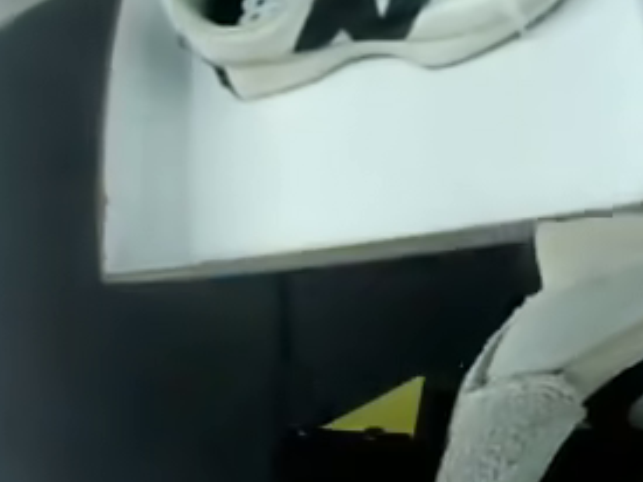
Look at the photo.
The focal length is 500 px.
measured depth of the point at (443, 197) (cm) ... 32.1
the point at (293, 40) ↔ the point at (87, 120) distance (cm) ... 27.7
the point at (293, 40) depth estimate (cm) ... 30.3
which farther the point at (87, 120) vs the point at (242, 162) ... point at (87, 120)
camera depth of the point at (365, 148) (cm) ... 34.3
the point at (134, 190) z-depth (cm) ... 34.9
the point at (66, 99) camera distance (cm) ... 48.0
